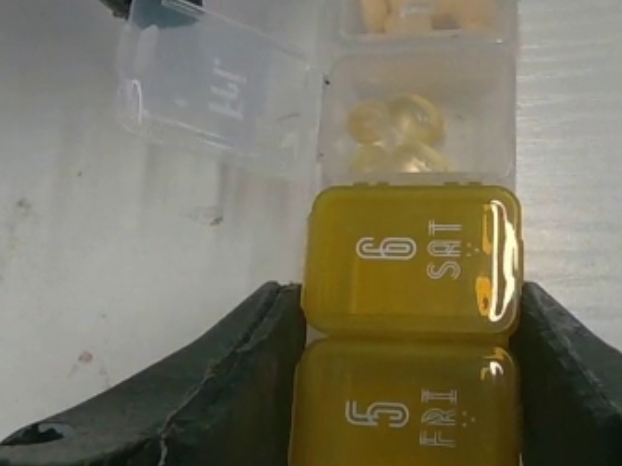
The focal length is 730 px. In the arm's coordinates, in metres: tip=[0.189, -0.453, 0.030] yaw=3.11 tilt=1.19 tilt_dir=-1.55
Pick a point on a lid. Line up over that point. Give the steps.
Lid: at (175, 49)
Where the gripper would land: (406, 301)
Gap right in the picture ≈ -0.040 m
Gap up in the picture ≈ 0.044 m
Picture right, in the arm's axes = (cos(yaw), sin(yaw)) = (cos(3.11), sin(3.11)) = (-1.000, 0.032)
Picture up, in the arm's axes = (-sin(yaw), cos(yaw)) = (-0.032, -1.000)
Move = gap right · picture right + gap up · picture up = -0.040 · (-1.000, 0.032) + 0.044 · (-0.032, -1.000) = (0.039, -0.045) m
Target = tip + move = (0.189, -0.453) + (0.039, -0.045) = (0.228, -0.498) m
Length of the move = √(0.039² + (-0.045)²) = 0.060 m
Lined up to begin with (within 0.02 m)? 0.060 ≥ 0.02, so no
